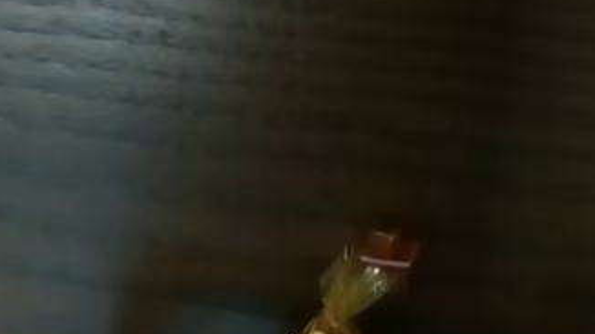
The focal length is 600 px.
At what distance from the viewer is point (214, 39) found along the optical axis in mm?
88

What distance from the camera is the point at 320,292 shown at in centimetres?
9.7

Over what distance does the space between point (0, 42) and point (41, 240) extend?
31 mm

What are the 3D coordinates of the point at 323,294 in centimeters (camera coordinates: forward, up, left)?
(9.5, -2.1, -0.4)

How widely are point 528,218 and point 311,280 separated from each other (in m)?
0.036

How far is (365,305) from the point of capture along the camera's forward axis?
0.299 ft

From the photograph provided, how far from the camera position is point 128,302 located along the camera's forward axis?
99 millimetres

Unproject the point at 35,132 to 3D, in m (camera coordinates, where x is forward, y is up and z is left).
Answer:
(0.092, 0.005, 0.039)

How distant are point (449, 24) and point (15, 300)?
0.082 meters

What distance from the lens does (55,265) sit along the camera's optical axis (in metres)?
0.098

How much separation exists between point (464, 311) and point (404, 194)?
0.077 feet

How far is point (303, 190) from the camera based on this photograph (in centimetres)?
9.3

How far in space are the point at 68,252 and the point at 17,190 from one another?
0.49 inches

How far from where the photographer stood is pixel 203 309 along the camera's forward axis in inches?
3.89

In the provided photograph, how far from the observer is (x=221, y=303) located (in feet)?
0.324

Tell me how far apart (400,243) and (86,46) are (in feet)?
0.180

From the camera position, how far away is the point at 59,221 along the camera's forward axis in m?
0.096

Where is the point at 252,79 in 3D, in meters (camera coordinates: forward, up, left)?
(0.089, 0.013, 0.006)
